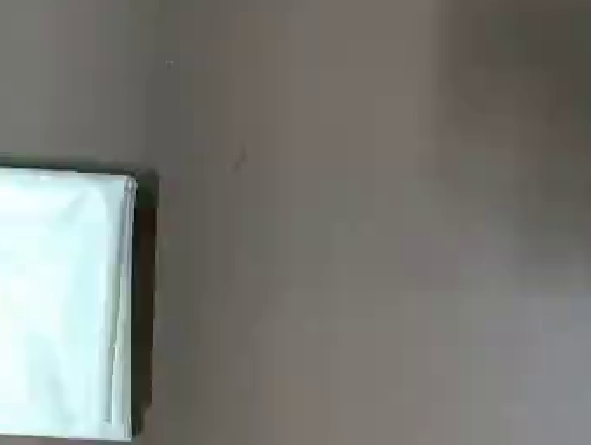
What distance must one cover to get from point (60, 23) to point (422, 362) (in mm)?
422

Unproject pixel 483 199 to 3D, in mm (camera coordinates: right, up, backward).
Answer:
(161, 19, -574)

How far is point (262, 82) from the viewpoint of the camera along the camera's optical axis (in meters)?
0.571

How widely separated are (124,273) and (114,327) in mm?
47

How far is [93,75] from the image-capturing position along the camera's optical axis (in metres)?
0.576

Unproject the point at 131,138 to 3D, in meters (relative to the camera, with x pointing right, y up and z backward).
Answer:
(-0.139, 0.071, -0.581)

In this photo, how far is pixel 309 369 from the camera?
1.946 feet

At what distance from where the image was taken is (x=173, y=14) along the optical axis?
0.568m

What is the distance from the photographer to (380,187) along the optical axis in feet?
1.888

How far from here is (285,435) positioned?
0.600m

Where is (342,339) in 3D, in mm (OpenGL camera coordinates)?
(41, -103, -589)

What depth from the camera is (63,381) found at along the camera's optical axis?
588 mm

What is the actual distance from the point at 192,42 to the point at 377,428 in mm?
370

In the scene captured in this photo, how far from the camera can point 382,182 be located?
575 mm

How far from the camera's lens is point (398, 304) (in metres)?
0.585

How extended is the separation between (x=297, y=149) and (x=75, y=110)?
0.190 meters

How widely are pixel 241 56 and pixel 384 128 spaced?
5.26 inches

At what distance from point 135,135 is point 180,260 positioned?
114mm
